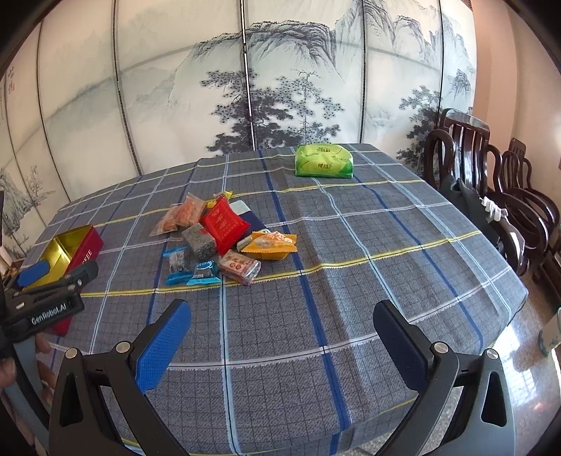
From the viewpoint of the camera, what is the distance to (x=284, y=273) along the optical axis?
0.28 m

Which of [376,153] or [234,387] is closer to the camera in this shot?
[234,387]

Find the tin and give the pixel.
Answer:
(75,247)

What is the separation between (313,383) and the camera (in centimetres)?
17.6

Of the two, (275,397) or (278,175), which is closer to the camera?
(275,397)

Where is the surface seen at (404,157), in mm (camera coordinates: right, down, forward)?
(667, -433, 976)

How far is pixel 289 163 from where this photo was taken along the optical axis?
56.0 cm

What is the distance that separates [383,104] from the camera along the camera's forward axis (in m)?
0.78

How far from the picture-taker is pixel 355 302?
24.5cm

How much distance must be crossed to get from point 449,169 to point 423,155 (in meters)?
0.25

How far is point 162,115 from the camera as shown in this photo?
0.62m

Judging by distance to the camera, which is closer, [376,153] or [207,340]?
[207,340]

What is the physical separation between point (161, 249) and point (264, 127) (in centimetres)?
62.1

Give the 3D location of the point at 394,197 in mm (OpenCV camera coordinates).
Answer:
(242, -86, 412)

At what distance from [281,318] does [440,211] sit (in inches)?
15.98

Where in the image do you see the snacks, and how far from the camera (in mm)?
(224,239), 314 mm

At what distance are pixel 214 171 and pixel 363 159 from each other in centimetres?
43.5

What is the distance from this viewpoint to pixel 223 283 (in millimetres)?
276

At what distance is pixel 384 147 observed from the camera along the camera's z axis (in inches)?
36.58
